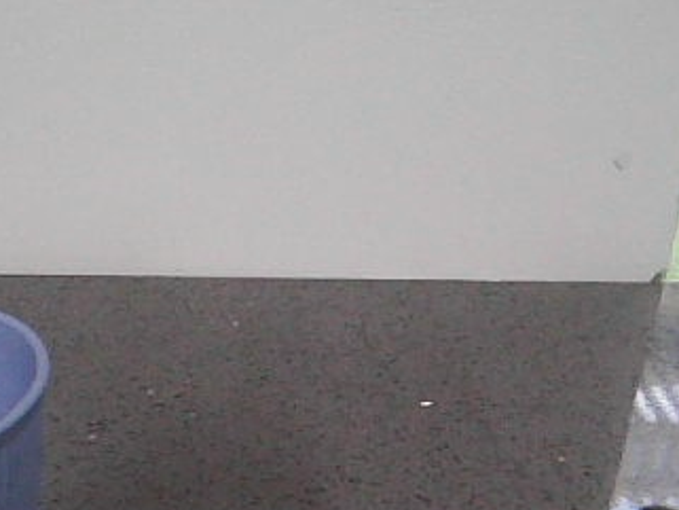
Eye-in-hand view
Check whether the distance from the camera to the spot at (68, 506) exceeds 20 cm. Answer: Yep
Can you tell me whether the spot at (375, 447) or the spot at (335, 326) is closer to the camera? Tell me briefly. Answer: The spot at (375, 447).
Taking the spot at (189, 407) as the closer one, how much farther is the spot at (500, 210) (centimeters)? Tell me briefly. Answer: Something like 10.9 cm.
